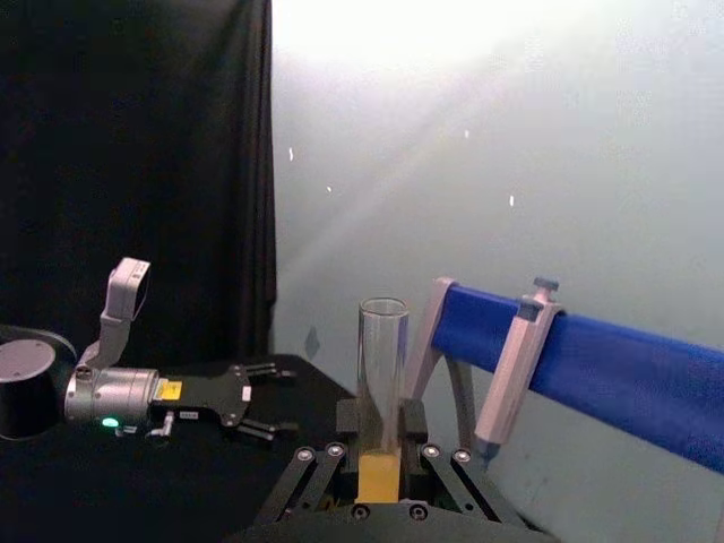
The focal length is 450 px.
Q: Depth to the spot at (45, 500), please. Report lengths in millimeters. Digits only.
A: 480
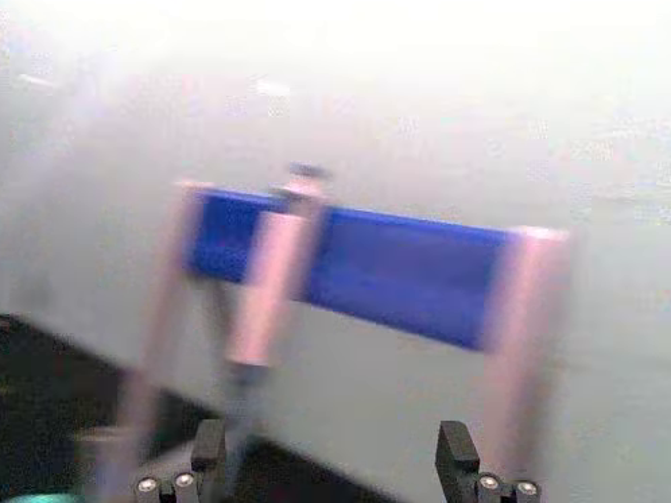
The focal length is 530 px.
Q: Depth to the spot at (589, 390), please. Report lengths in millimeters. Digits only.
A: 385
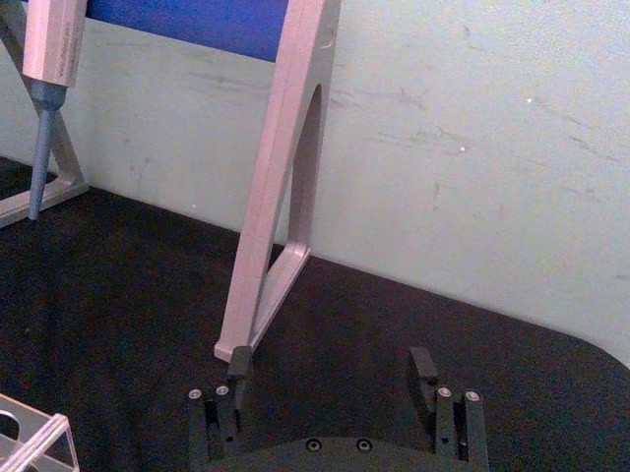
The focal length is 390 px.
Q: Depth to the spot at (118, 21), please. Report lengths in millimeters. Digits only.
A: 251
